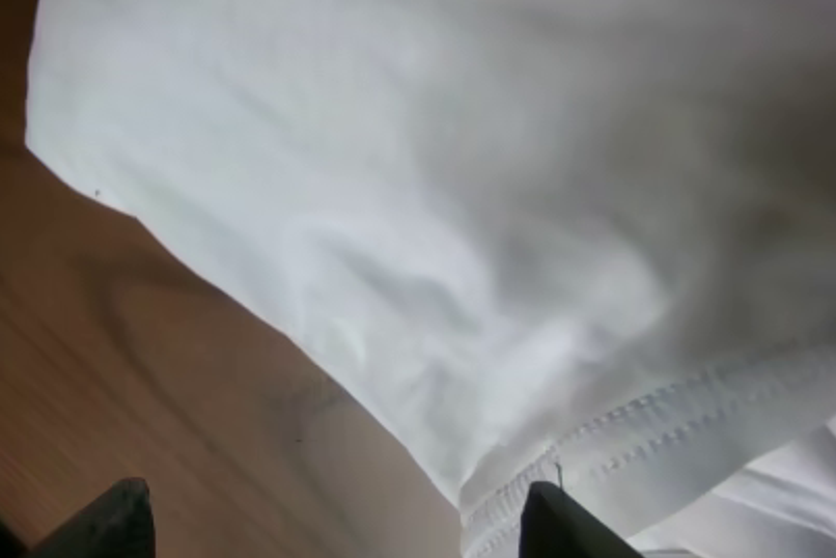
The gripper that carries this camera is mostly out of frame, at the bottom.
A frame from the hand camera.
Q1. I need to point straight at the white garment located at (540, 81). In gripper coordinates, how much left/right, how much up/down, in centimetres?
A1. You'd move 4.8 cm right and 4.9 cm up.

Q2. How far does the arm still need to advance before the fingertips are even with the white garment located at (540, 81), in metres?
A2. Looks like 0.097 m.

